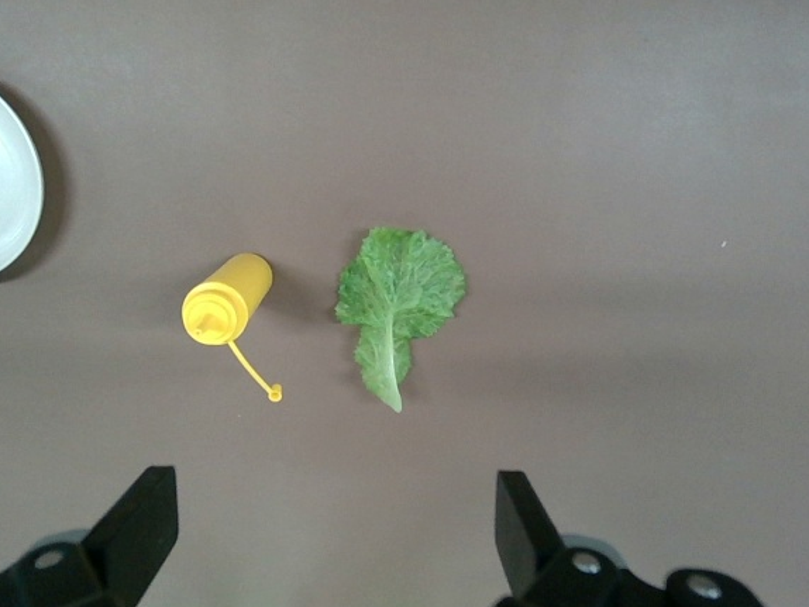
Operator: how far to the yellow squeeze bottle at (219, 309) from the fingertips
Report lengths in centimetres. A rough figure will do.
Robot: The gap is 24 centimetres.
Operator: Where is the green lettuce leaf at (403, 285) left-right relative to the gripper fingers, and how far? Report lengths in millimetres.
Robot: 39 millimetres right, approximately.
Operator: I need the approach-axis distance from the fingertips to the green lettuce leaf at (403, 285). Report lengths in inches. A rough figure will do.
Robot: Something like 14 inches.
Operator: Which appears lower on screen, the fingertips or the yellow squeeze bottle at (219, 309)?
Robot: In the picture, the fingertips appear lower than the yellow squeeze bottle at (219, 309).
